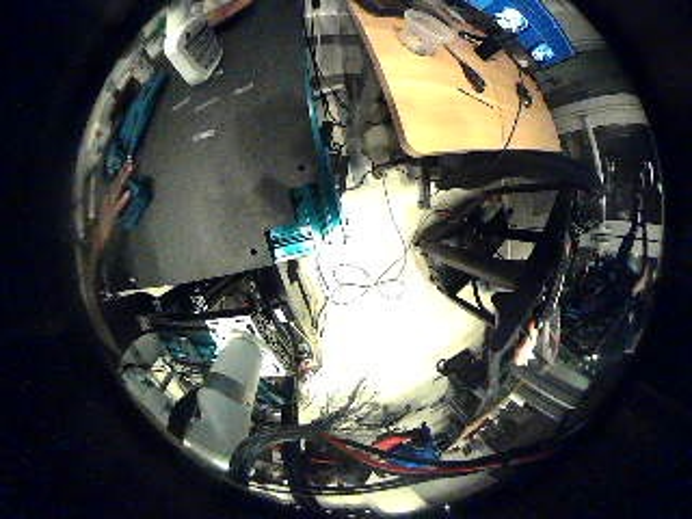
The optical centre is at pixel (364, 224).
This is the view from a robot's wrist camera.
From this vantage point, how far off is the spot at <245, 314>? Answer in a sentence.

The spot at <245, 314> is at a depth of 24.9cm.

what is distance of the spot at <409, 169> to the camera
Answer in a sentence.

By my estimate, the spot at <409, 169> is 106.7cm from the camera.

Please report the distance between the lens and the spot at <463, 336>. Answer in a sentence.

The spot at <463, 336> is at a depth of 135.3cm.

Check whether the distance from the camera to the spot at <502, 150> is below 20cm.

no

